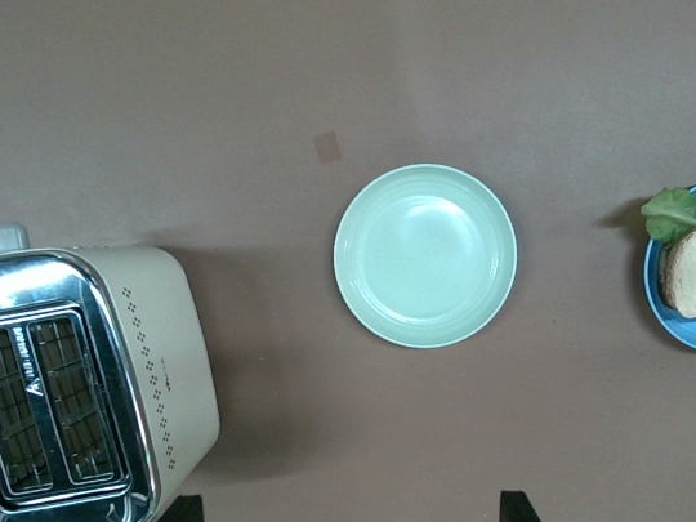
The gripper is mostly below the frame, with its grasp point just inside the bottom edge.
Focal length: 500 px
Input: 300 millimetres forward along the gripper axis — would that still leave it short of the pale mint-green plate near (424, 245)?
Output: yes
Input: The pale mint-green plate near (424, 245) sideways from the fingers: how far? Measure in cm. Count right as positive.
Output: +5.2
